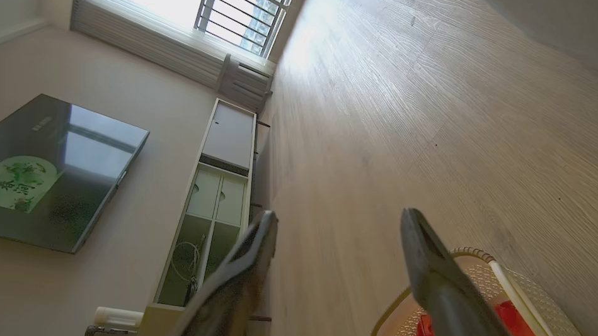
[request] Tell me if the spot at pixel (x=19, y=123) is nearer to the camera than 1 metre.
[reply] No.
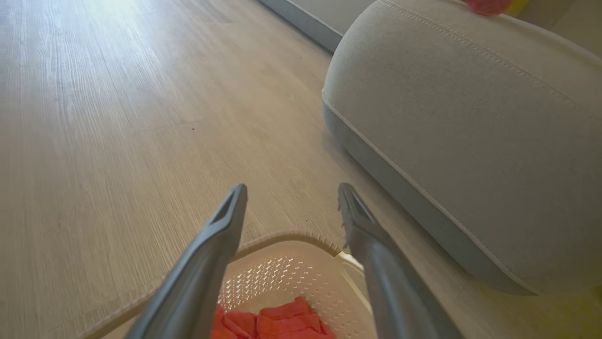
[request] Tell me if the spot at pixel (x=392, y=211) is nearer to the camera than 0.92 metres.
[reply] Yes.
